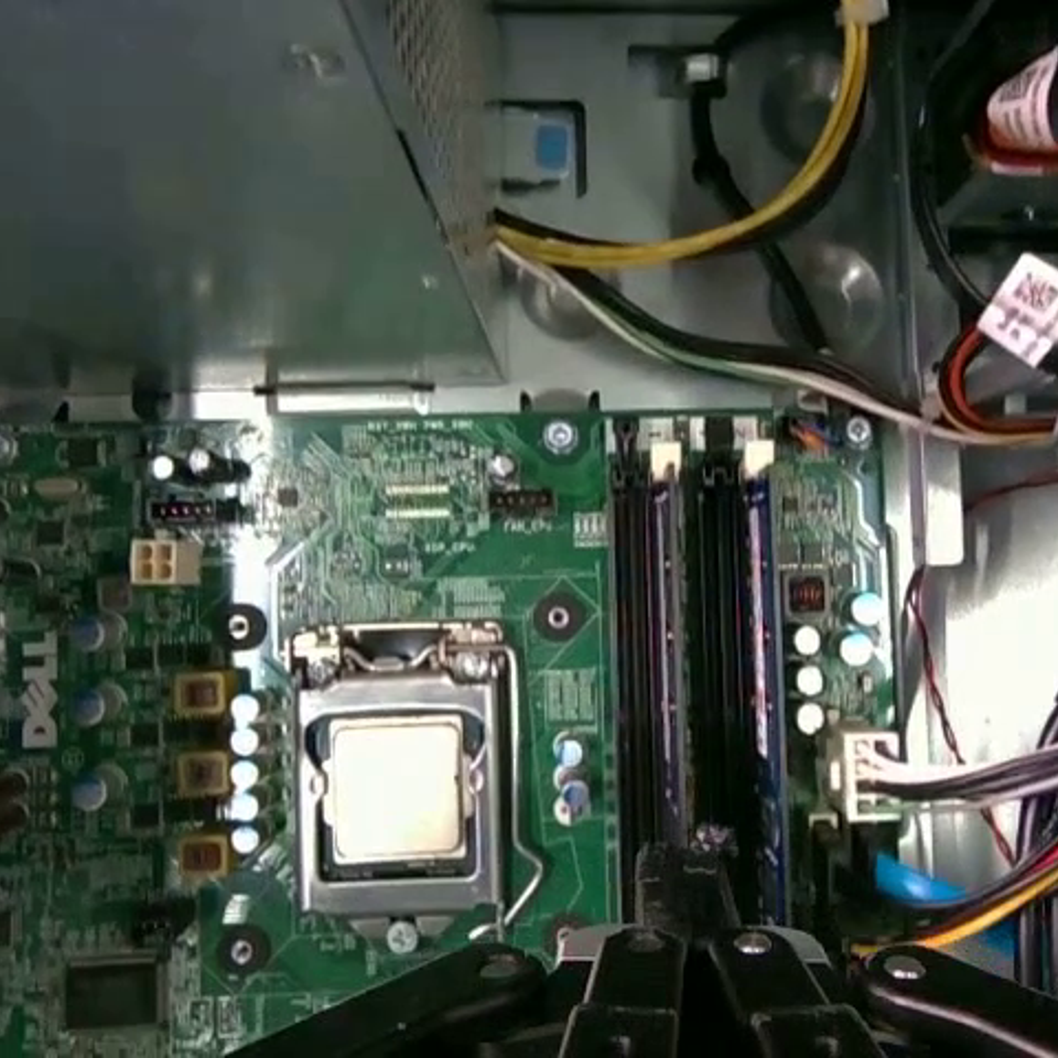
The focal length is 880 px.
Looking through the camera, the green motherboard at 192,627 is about 0.205 m away.
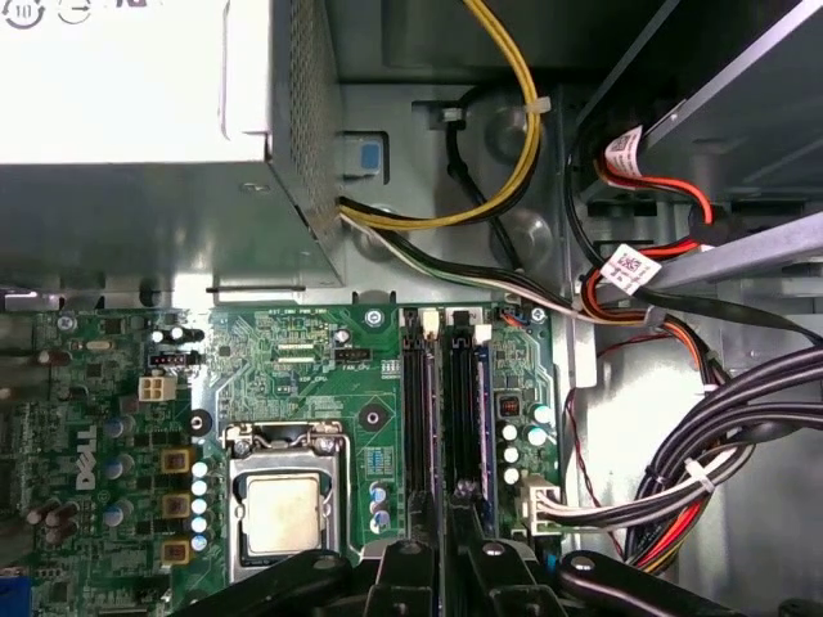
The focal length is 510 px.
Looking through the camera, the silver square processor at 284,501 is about 0.211 m away.
